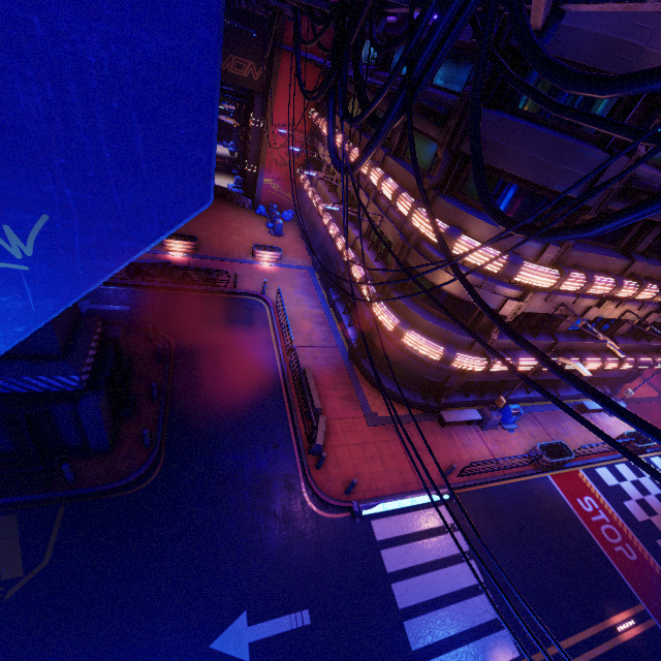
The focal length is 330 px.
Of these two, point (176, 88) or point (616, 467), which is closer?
point (176, 88)

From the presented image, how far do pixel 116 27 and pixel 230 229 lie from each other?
83.3 ft

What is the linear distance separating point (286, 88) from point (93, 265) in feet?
91.8

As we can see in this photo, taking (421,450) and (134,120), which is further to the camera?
(421,450)

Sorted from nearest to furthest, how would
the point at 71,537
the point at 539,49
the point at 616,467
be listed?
the point at 539,49, the point at 71,537, the point at 616,467

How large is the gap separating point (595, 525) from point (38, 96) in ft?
76.6

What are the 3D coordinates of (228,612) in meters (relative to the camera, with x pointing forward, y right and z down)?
(9.88, -3.04, 8.44)

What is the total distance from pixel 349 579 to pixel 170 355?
40.5ft

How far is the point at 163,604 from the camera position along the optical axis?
9617 millimetres

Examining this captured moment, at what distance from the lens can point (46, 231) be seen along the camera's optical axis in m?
4.70

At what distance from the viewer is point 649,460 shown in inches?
809

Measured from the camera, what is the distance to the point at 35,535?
9.98m

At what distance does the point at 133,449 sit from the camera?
1242 centimetres

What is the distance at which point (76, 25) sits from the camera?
348 centimetres

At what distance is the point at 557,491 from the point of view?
16.7m

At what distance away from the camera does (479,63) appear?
11.5 ft

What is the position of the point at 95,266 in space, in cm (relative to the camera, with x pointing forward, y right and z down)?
(521, -370, -100)

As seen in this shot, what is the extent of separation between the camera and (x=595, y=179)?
10508 millimetres

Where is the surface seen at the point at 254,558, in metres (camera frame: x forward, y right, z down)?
(11.08, -2.54, 7.63)

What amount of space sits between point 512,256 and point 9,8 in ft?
42.2

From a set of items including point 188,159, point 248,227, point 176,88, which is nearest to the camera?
point 176,88

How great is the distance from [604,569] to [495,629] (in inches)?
265

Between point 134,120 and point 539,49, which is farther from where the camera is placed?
point 134,120
